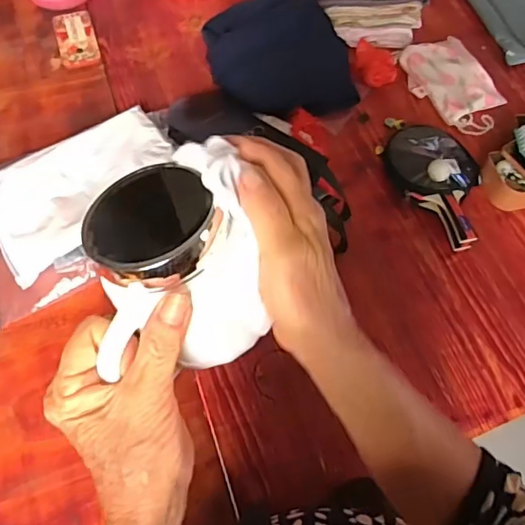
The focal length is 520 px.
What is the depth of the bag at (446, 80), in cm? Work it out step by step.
Opposite edges: (411, 44), (489, 130)
Real size ≈ 24.7 cm
Apparent size = √((489 - 411)² + (130 - 44)²) = 116 px
Distance from the camera = focal length · real size / apparent size = 520 · 24.7 / 116 = 110.7 cm
